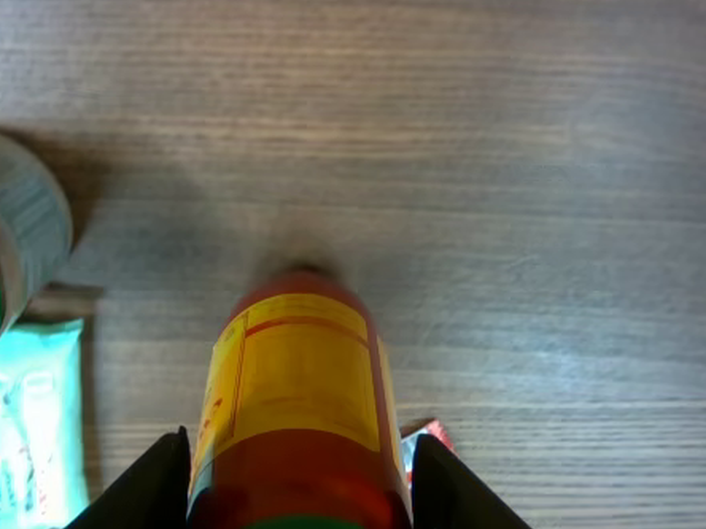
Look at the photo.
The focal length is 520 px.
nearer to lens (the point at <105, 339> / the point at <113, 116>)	point at <113, 116>
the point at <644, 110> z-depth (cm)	20.6
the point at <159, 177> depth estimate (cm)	19.0
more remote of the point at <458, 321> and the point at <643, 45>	point at <458, 321>
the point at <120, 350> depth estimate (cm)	21.9
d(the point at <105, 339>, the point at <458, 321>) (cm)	15.6
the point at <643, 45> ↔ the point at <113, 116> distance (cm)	19.2
